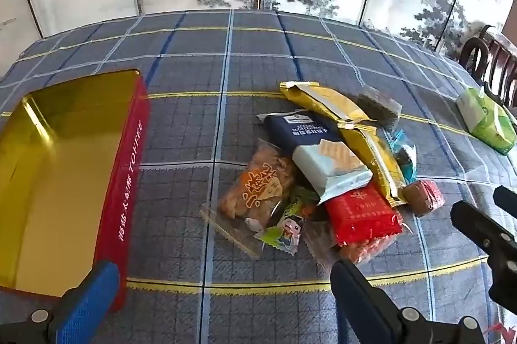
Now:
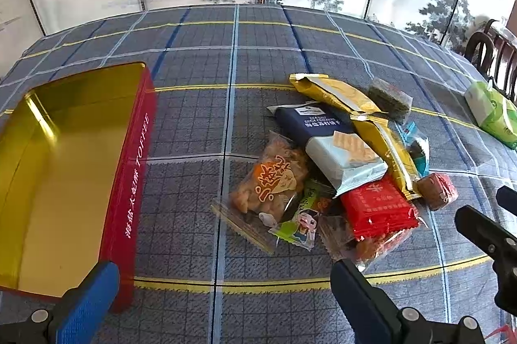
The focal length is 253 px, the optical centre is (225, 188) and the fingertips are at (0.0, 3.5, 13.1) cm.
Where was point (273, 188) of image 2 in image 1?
[260, 194]
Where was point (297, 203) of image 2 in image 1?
[283, 210]
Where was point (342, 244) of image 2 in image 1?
[326, 249]
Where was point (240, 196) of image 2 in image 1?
[227, 202]
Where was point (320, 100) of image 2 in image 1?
[308, 108]
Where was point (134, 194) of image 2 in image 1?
[127, 199]
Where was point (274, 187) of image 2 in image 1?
[261, 194]
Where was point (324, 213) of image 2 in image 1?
[309, 218]
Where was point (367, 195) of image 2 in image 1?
[351, 202]
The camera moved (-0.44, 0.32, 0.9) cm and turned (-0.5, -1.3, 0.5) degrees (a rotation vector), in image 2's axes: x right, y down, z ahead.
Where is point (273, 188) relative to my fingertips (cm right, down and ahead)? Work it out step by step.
In image 1: (260, 194)
Lens distortion: small
With the camera's turn undone = (260, 194) rotated by (0.5, 1.3, -0.5) degrees = (266, 191)
Parallax in x = 266 - 273 = -7 px, too small to triangulate
Estimated depth ≈ 18.4 cm
Right of the camera = (x - centre x) · depth / focal length = (273 - 225) · 18.4 / 253 = 3.5 cm
Down from the camera = (y - centre y) · depth / focal length = (188 - 188) · 18.4 / 253 = 0.0 cm
Offset = (right, down, depth) - fingertips = (3.5, 0.0, 18.4) - (0.0, 3.5, 13.1) = (3.5, -3.5, 5.3) cm
Is that point where the fingertips would close? no
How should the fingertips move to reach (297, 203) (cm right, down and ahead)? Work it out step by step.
In image 1: (283, 210)
Lens distortion: small
With the camera's turn undone = (283, 210) rotated by (0.5, 1.3, -0.5) degrees = (289, 207)
Parallax in x = 289 - 297 = -8 px, too small to triangulate
Estimated depth ≈ 18.5 cm
Right of the camera ≈ 5.5 cm
Down from the camera ≈ 1.2 cm
Offset = (right, down, depth) - fingertips = (5.5, 1.2, 18.5) - (0.0, 3.5, 13.1) = (5.5, -2.3, 5.4) cm
Is that point where the fingertips would close? no
